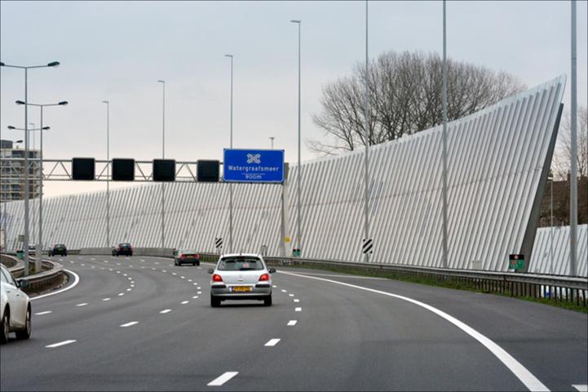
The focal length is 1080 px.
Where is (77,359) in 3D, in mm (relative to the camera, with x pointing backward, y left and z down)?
(-14383, 2883, 2173)

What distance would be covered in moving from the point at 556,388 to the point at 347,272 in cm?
5297

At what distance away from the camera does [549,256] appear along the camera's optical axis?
3061 inches

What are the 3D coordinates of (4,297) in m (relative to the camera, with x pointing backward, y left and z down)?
(-16.69, 4.46, 1.57)

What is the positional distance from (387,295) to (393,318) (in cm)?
1244

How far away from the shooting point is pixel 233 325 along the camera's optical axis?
2164 cm

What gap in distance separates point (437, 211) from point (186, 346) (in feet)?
171

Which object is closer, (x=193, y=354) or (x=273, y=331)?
(x=193, y=354)

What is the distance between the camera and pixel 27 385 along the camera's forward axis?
1133cm

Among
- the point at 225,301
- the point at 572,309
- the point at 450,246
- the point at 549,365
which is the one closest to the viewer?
the point at 549,365

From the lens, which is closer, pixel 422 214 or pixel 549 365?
pixel 549 365

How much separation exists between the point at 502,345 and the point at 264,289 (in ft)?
42.0

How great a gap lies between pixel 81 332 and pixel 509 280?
19658mm

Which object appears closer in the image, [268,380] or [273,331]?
[268,380]

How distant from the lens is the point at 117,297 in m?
36.4

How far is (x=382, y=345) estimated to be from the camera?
16359mm

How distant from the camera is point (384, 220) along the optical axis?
254ft

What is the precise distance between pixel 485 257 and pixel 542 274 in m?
25.4

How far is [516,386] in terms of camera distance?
11.3m

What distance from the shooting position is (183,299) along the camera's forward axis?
3456cm

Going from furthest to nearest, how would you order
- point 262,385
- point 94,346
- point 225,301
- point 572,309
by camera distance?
point 225,301
point 572,309
point 94,346
point 262,385

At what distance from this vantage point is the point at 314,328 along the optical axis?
2033 centimetres

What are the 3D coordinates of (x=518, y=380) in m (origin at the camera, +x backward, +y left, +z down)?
(-11.86, -2.46, 2.01)
